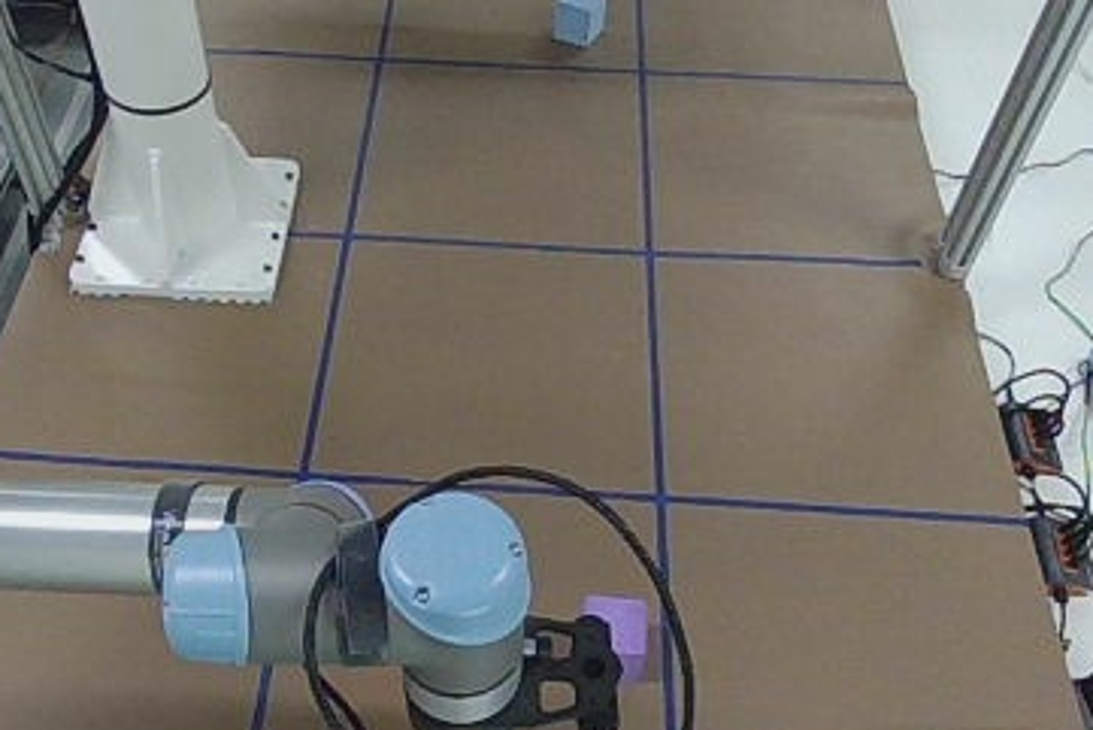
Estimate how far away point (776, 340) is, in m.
1.37
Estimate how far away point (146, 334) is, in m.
1.37
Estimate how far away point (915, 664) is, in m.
1.12
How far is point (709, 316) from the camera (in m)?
1.40
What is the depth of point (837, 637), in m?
1.14
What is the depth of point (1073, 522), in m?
1.27
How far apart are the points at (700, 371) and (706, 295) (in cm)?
12.9
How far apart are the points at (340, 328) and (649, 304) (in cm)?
38.8
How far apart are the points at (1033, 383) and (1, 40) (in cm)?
133.2
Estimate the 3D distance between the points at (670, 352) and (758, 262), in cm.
21.4
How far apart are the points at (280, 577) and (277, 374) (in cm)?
79.6
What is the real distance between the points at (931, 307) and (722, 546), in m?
0.47
